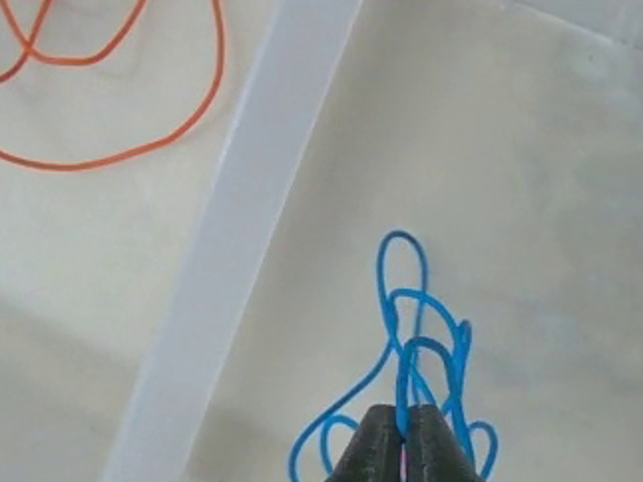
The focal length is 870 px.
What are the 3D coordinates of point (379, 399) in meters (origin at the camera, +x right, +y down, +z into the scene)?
(0.017, 0.047, 0.252)

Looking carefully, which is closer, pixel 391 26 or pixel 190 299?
pixel 190 299

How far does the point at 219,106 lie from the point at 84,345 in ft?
0.283

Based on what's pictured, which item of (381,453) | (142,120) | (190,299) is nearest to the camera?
(381,453)

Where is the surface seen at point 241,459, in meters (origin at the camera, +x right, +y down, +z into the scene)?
(-0.024, 0.067, 0.264)

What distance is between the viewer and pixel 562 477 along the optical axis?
23.7cm

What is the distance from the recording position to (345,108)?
25.4 centimetres

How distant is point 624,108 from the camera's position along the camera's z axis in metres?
0.232

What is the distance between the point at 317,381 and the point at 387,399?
0.022m

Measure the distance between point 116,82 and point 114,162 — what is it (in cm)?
2.4

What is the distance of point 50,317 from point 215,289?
0.074 metres

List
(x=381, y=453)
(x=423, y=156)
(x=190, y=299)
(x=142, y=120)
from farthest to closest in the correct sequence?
(x=142, y=120) > (x=423, y=156) > (x=190, y=299) > (x=381, y=453)

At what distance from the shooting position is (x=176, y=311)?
0.720ft

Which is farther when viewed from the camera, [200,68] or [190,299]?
[200,68]

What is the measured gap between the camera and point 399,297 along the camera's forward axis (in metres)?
0.250

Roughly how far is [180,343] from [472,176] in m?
0.092

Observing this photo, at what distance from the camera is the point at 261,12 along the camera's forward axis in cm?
25.9

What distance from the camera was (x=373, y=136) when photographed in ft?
0.825

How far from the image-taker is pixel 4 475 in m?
0.234

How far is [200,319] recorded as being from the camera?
9.25 inches

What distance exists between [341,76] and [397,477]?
0.538ft

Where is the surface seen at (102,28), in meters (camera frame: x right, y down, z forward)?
(-0.064, -0.062, 0.273)

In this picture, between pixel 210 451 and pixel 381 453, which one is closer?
pixel 381 453
